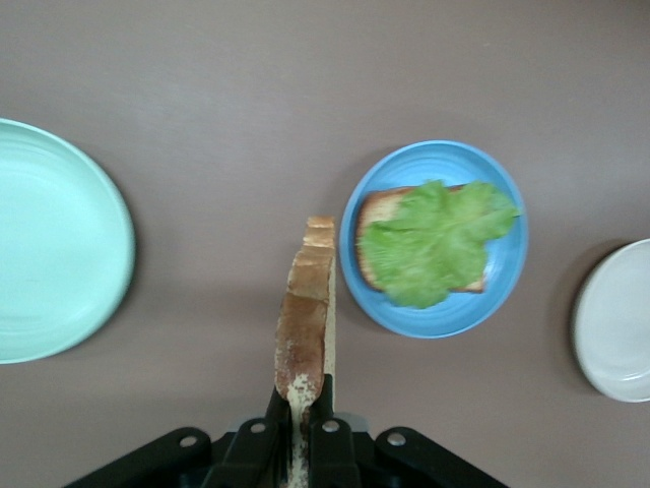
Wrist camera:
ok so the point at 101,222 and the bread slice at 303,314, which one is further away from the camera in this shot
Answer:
point at 101,222
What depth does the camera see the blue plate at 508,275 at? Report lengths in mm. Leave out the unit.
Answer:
419
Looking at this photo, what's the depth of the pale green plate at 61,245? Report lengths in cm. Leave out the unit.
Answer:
34.1
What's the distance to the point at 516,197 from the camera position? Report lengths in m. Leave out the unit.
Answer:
0.408
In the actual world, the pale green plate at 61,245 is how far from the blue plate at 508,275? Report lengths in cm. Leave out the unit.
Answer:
43.4
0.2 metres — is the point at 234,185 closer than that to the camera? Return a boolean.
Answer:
false
